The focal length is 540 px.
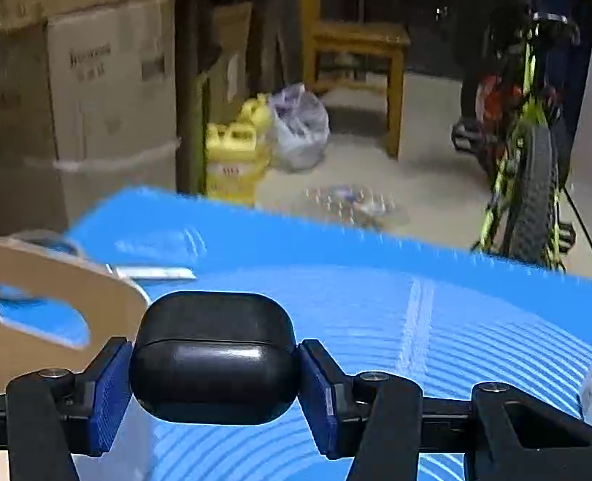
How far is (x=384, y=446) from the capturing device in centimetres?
7.7

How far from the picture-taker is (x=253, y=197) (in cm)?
152.3

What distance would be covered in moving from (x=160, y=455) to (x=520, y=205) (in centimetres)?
62.6

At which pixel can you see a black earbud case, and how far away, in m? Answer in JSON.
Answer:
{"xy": [217, 358], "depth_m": 0.127}

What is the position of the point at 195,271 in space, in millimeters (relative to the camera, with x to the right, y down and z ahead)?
(-89, 27, 480)

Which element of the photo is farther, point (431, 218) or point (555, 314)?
point (431, 218)

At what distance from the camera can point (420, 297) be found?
46.8 centimetres

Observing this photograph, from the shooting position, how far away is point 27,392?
85 millimetres

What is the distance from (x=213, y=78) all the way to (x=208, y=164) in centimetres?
24.8

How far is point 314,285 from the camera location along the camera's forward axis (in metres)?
0.476

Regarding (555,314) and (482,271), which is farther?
(482,271)

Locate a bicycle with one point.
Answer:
(520, 125)

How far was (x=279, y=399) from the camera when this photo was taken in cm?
13.0

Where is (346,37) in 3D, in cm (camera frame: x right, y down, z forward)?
(18.7, -69.4, 179.0)

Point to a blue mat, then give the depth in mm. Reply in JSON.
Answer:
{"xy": [439, 300], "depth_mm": 468}

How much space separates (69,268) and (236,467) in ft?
0.503

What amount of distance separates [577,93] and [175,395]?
2.014 meters

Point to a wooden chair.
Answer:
(355, 59)

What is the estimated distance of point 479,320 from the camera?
44.5cm

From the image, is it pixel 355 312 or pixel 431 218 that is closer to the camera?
pixel 355 312

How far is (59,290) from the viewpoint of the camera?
28.1 cm
